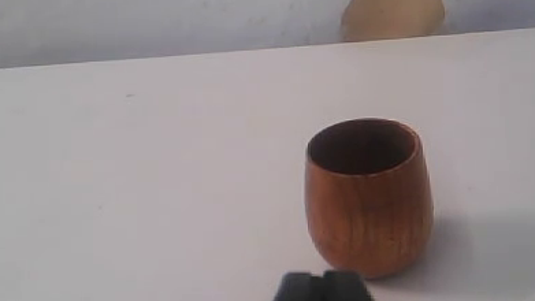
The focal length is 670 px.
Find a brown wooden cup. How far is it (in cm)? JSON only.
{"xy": [367, 196], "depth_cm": 35.9}
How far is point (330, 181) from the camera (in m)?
0.364
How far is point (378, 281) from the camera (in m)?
0.396
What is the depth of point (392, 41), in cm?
71.1
